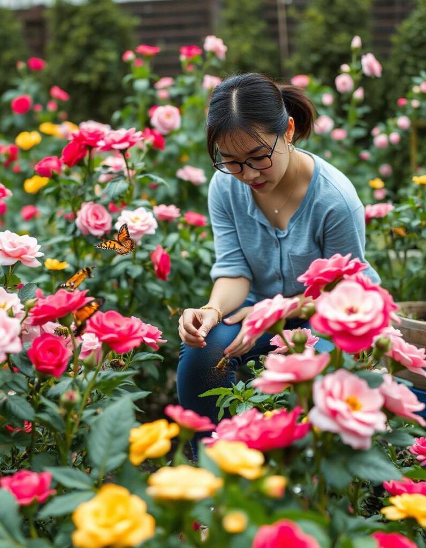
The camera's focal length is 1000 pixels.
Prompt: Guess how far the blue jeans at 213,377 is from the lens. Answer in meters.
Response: approx. 2.14 metres

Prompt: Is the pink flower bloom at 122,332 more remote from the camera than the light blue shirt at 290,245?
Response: no

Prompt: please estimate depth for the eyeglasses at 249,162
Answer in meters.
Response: approx. 2.02 metres

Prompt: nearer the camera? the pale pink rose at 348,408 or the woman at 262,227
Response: the pale pink rose

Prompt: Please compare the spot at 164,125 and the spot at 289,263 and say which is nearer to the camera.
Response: the spot at 289,263

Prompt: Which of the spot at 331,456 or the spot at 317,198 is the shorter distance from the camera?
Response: the spot at 331,456

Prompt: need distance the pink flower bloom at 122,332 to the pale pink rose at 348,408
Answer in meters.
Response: approx. 0.36 metres

